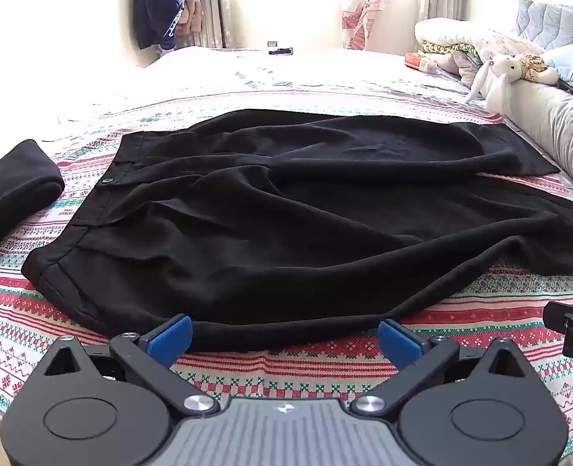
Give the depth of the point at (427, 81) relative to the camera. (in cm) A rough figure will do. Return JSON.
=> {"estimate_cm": 86}
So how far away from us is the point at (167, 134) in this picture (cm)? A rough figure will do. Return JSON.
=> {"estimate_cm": 45}
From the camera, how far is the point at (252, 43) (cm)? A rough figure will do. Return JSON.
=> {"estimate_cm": 213}
